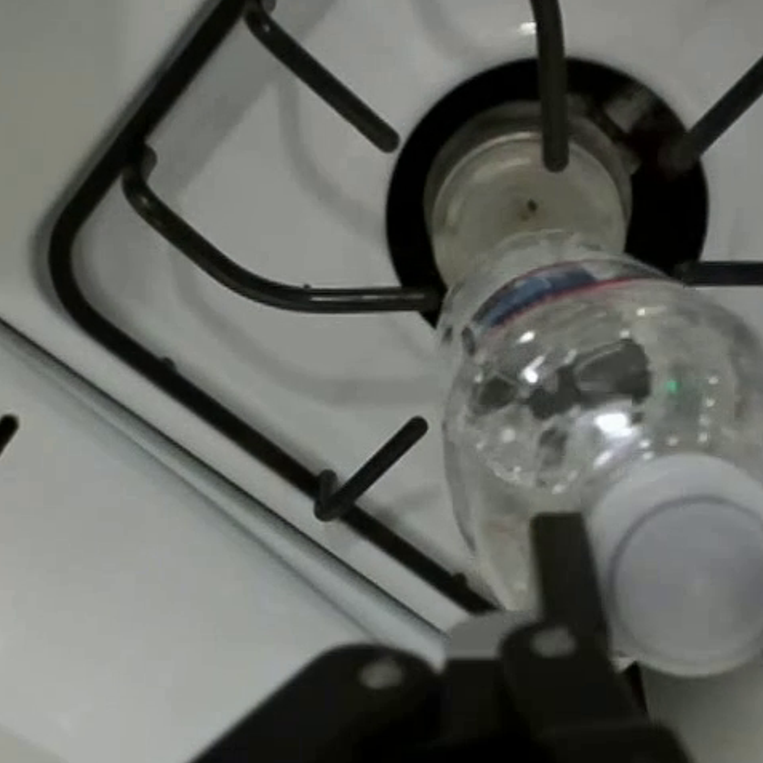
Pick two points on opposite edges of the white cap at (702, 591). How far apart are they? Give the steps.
Real size: about 3.0 cm
Opposite edges: (673, 456), (720, 671)
Size in the image = sqrt((720 - 673)^2 + (671 - 456)^2) = 220 px
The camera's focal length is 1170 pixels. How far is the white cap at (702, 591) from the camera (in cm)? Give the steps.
Distance from the camera = focal length * real size / size in the image = 1170 * 3.0 / 220 = 16.0 cm
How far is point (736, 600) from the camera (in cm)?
15.6
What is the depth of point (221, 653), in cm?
36.4
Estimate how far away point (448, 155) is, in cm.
35.7
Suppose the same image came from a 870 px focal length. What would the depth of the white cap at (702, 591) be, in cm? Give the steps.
Distance from the camera = focal length * real size / size in the image = 870 * 3.0 / 220 = 11.9 cm
